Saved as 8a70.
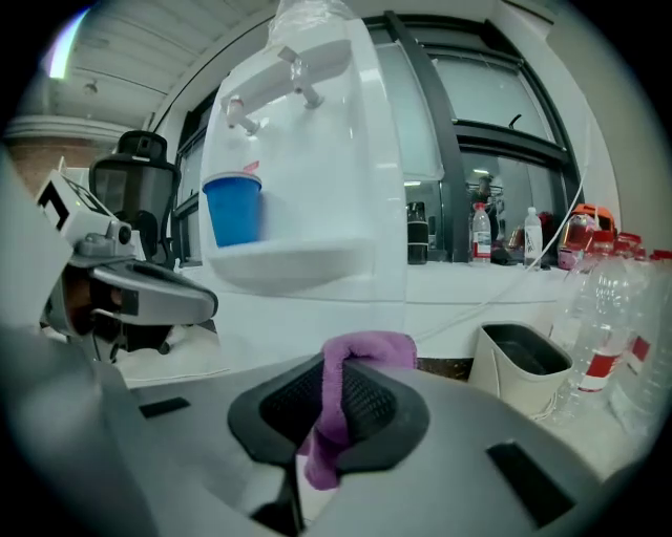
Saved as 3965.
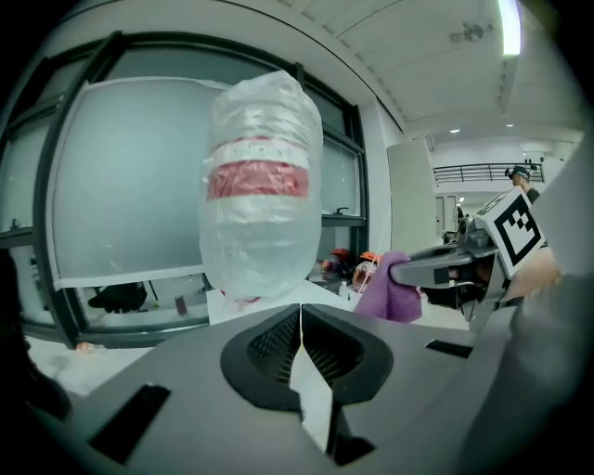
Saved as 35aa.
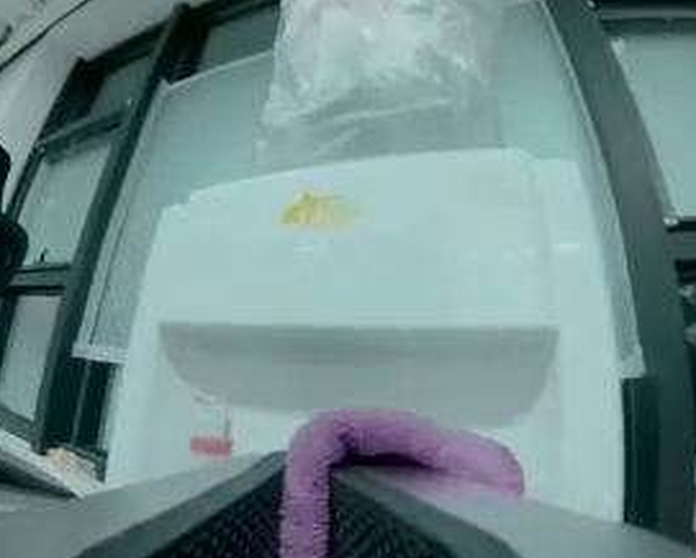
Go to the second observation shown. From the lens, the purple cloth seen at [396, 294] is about 15.9 centimeters away.
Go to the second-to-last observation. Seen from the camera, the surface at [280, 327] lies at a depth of 7.8 centimeters.
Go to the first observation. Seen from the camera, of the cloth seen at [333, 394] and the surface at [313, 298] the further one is the surface at [313, 298].
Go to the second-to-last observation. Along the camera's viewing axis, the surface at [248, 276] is 20.5 centimeters out.
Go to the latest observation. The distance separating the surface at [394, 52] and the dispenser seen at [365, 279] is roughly 22.8 centimeters.
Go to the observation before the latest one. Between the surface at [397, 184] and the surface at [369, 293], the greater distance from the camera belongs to the surface at [397, 184].
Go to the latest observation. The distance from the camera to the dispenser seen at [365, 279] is 20.5 centimeters.
